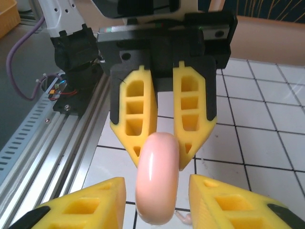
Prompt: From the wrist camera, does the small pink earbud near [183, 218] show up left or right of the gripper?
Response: Confirmed: right.

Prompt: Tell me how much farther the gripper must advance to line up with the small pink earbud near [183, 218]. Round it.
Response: 13 cm ahead.

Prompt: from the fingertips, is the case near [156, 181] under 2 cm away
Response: yep

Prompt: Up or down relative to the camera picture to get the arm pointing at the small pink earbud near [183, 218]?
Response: It has to go down to point at the small pink earbud near [183, 218].

